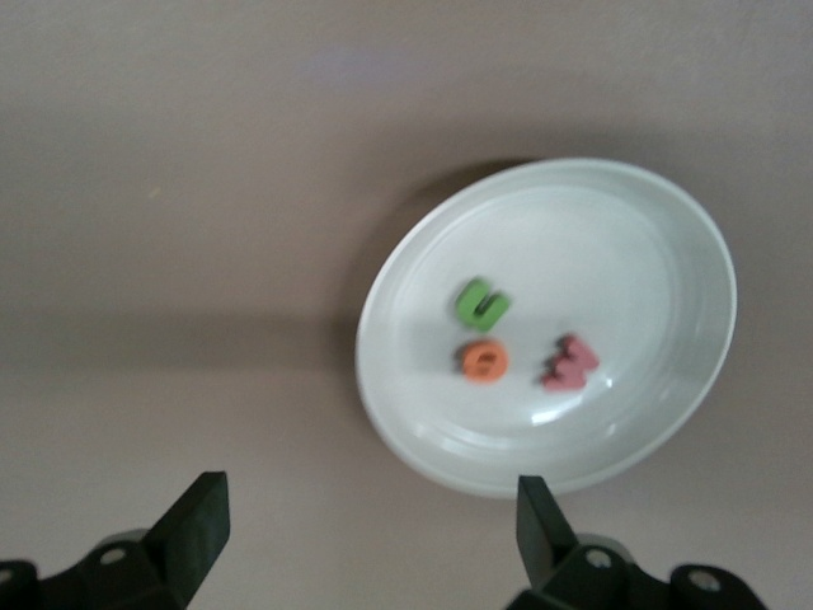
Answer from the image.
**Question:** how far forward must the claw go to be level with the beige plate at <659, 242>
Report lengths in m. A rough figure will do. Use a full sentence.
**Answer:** Along where the gripper points, the separation between its tips and the beige plate at <659, 242> is 0.09 metres.

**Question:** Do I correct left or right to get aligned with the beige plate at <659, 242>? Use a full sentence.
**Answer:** In this image, the beige plate at <659, 242> sits on the gripper's right.

